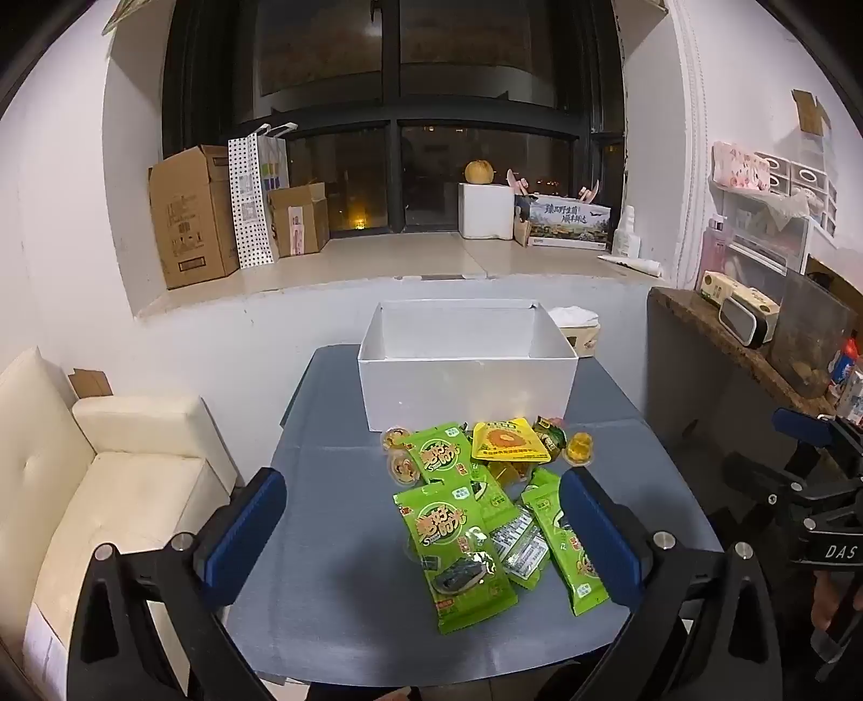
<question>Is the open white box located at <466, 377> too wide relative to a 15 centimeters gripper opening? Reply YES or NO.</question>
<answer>YES</answer>
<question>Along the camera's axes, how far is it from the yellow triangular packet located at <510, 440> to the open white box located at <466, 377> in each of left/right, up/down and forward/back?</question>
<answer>left by 4.9 centimeters, up by 7.3 centimeters and forward by 4.0 centimeters</answer>
